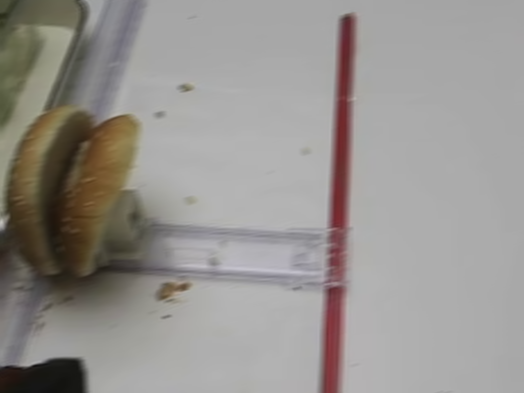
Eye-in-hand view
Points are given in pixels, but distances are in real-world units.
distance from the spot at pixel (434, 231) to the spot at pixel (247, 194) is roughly 4.6 inches
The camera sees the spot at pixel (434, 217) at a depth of 16.7 inches.
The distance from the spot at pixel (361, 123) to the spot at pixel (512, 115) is 4.3 inches.
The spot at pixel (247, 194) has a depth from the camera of 17.3 inches.
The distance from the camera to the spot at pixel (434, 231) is 16.5 inches.
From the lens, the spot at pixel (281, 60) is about 20.5 inches away.
